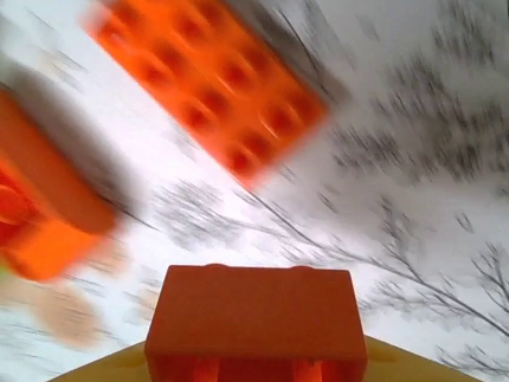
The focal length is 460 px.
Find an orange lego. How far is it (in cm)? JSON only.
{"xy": [168, 30], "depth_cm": 12.0}
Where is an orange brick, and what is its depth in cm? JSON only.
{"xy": [256, 350], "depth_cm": 6.6}
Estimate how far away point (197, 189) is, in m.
0.14
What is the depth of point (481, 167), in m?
0.12
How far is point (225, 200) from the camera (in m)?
0.14
